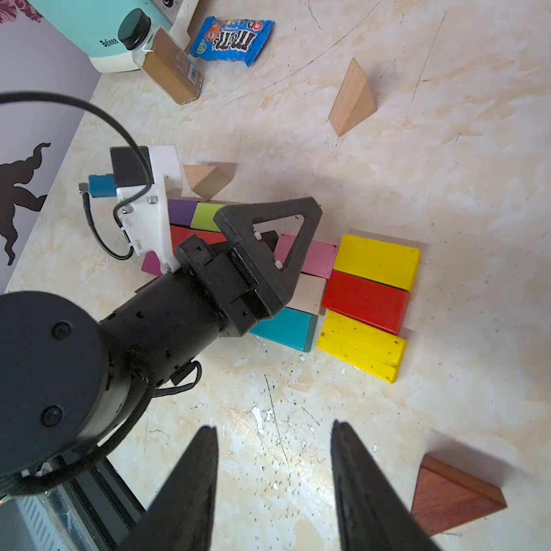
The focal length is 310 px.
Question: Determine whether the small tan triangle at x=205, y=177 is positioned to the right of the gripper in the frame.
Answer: No.

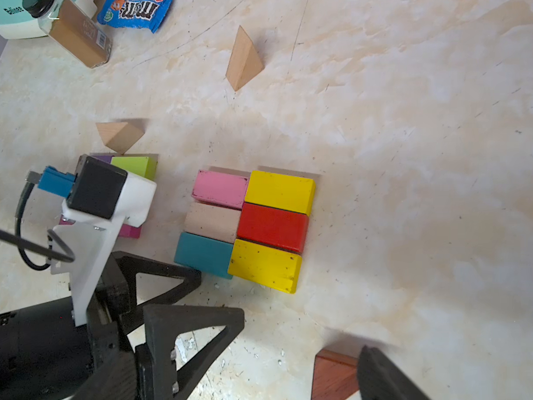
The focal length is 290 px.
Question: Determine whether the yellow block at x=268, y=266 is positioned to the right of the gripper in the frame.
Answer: Yes.

